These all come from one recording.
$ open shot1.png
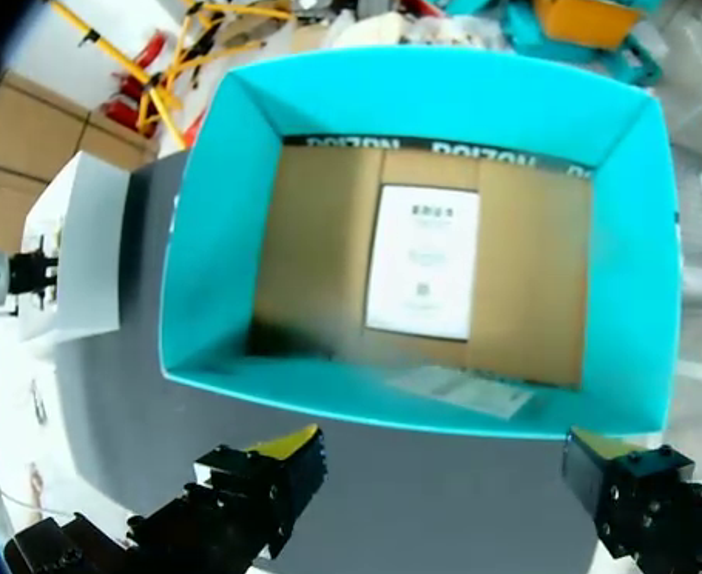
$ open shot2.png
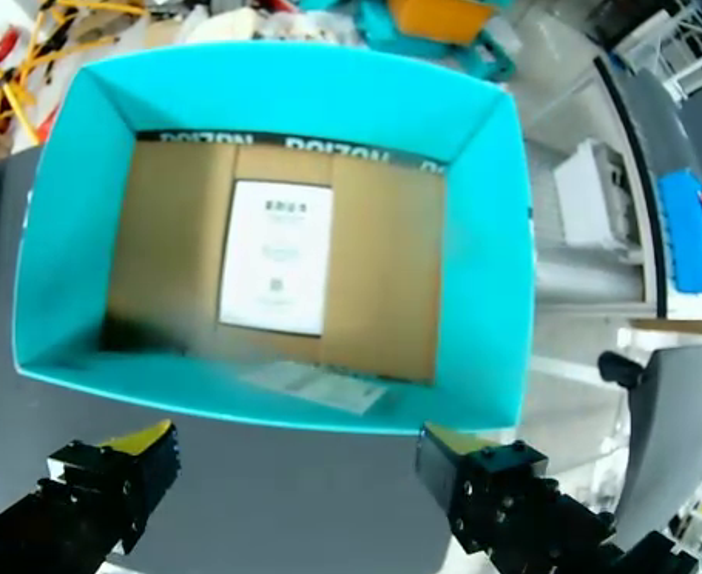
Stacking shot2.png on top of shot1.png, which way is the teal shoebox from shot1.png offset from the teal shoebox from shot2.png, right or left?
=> right
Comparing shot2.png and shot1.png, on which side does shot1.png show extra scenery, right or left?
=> left
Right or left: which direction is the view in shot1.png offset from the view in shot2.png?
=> left
